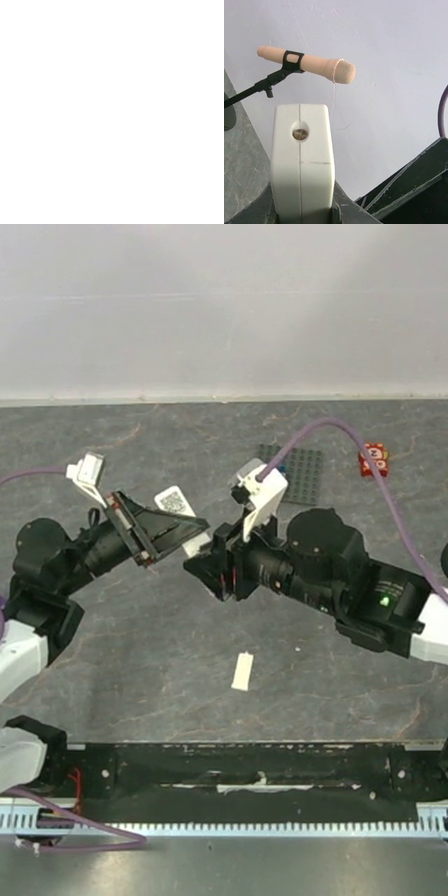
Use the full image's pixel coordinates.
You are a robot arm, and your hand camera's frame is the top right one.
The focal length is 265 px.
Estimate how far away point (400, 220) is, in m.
0.18
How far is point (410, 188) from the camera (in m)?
0.18
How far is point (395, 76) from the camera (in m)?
0.74
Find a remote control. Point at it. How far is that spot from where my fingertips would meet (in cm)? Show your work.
Where the fingertips would meet: at (305, 181), depth: about 14.9 cm
Remote control: at (301, 159), depth: about 8.1 cm
Forward = object depth - fingertip depth = 8.1 - 14.9 = -6.8 cm
Right of the fingertips: about 0.0 cm
Down from the fingertips: about -1.6 cm
Distance = sqrt(forward^2 + right^2 + down^2) = sqrt((-6.8)^2 + 0.0^2 + (-1.6)^2) = 7.0 cm
